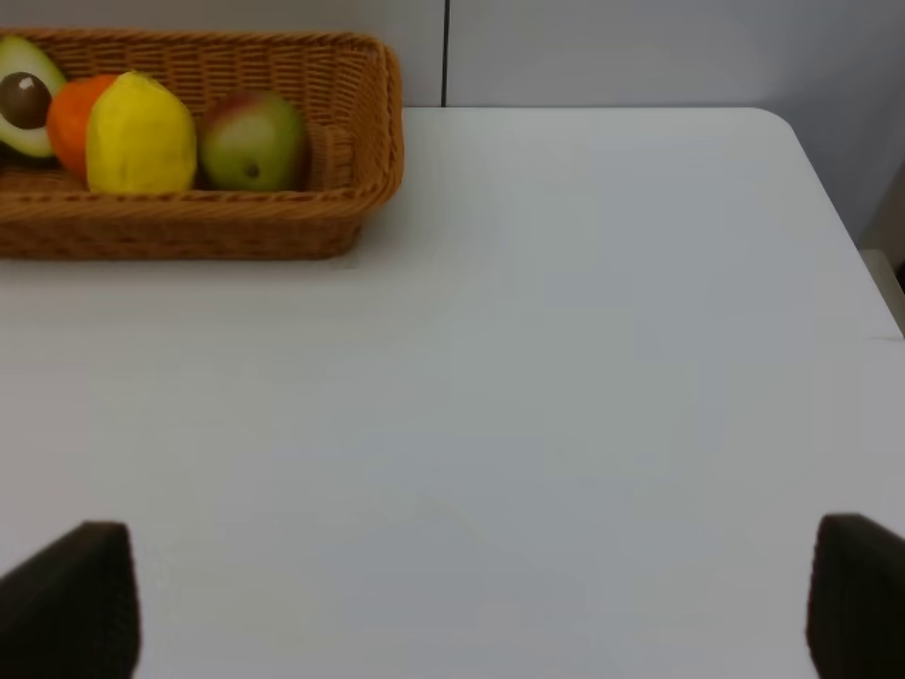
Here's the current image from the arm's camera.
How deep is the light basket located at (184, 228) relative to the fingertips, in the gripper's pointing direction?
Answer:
41.0 centimetres.
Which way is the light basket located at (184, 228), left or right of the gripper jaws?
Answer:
Left.
